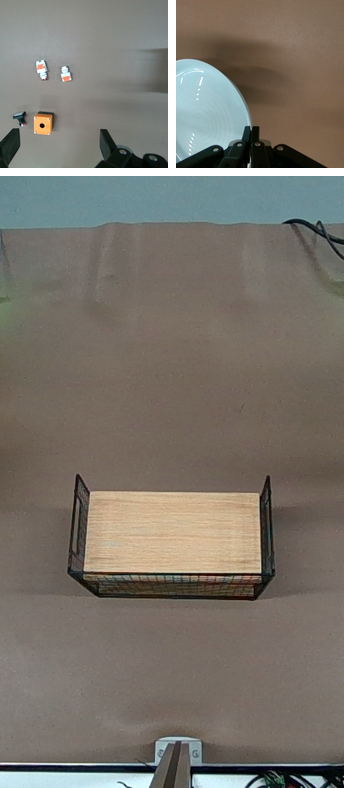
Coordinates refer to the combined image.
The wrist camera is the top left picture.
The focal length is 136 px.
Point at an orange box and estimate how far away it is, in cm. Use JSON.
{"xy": [43, 123], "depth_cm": 56.5}
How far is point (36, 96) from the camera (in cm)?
61.6
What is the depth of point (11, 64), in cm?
60.5
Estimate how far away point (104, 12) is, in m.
0.532
